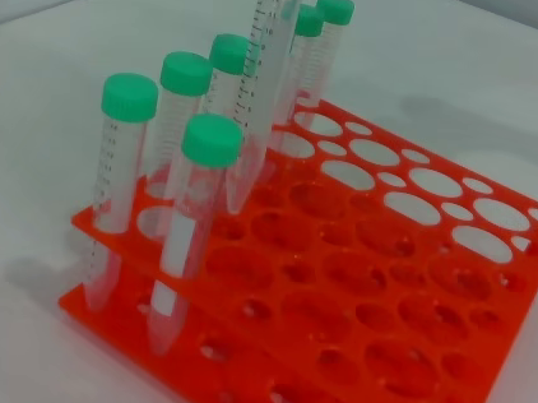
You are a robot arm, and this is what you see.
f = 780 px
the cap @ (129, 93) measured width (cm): 2
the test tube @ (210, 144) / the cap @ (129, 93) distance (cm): 4
